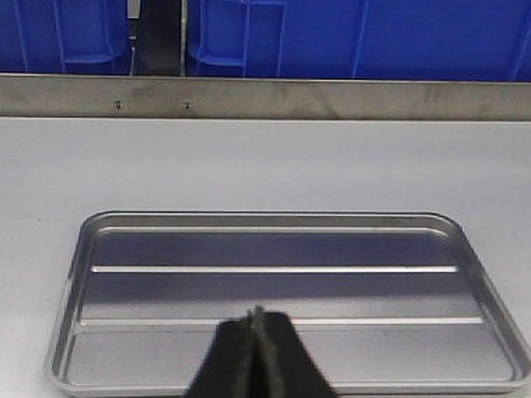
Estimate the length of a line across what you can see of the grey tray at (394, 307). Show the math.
True size ≈ 23.7 cm
Opposite edges: (62, 305), (503, 305)
Apparent size = 503 - 62 = 441 px
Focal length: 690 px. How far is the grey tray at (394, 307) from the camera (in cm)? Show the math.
Distance from the camera = focal length · true size / apparent size = 690 · 23.7 / 441 = 37.1 cm
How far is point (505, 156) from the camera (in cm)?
54.3
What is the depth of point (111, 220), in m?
0.434
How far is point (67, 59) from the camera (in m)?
0.557
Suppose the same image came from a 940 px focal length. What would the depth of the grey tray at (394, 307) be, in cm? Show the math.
Distance from the camera = focal length · true size / apparent size = 940 · 23.7 / 441 = 50.5 cm
